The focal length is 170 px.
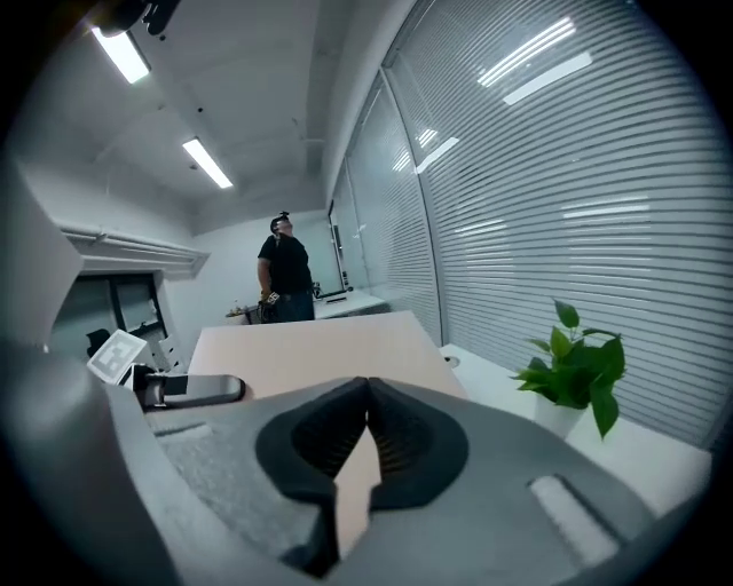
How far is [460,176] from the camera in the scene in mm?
537

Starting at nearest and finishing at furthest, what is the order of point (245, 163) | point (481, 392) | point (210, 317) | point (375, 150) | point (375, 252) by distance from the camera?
point (481, 392), point (375, 150), point (375, 252), point (245, 163), point (210, 317)

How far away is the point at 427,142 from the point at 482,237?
51.3cm

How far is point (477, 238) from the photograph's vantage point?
0.56 m

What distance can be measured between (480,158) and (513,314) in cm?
53.7

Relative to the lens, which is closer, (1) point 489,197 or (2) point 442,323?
(1) point 489,197

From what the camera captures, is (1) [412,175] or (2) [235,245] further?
(2) [235,245]

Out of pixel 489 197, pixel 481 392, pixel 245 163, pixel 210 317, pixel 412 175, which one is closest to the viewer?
pixel 481 392

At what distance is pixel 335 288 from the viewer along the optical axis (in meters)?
3.71

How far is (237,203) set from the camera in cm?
297.8

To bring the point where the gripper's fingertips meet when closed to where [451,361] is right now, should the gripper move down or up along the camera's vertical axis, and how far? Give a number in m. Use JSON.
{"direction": "down", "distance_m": 0.163}

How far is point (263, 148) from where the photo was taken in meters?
2.21

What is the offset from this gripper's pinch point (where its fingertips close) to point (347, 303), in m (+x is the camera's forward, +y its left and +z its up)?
(1.515, 0.178, -0.059)

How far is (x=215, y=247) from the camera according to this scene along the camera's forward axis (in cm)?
289.4

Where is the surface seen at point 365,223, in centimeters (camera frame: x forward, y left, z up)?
(157.8, 1.1, 65.1)

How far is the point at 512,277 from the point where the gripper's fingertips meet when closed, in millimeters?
593

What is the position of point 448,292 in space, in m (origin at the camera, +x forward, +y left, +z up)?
(0.768, -0.382, -0.001)

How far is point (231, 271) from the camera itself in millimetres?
3035

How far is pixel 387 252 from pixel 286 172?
3.45 meters

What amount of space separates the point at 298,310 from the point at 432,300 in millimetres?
1313

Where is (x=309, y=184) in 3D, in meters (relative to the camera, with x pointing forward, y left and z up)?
(3.414, 1.286, 2.414)

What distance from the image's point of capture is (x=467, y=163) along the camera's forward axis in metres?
0.49

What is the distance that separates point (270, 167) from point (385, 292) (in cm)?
352.5

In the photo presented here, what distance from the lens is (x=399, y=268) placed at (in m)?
1.17

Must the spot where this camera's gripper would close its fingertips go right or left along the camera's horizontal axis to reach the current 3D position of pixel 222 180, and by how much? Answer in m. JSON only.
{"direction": "left", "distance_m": 2.325}

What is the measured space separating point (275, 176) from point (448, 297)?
4.21 m

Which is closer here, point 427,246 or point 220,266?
point 427,246
